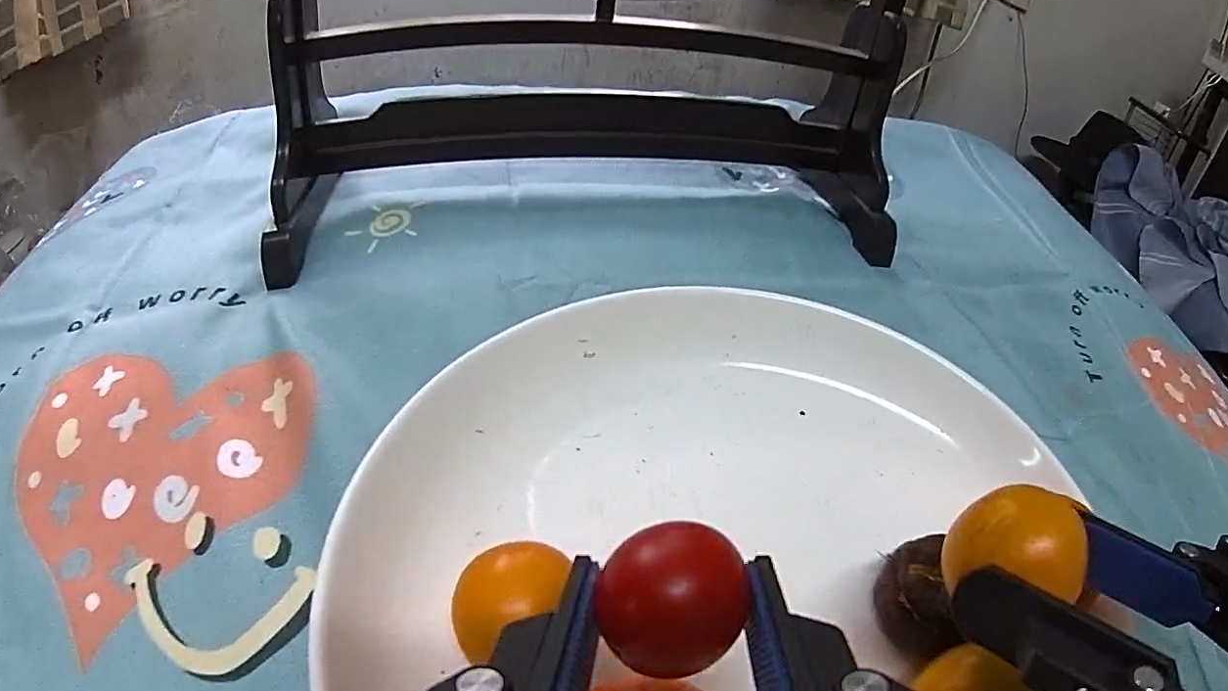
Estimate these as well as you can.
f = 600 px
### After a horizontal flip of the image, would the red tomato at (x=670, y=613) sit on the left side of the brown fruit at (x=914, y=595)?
no

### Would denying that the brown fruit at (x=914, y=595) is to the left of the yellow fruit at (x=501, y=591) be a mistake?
no

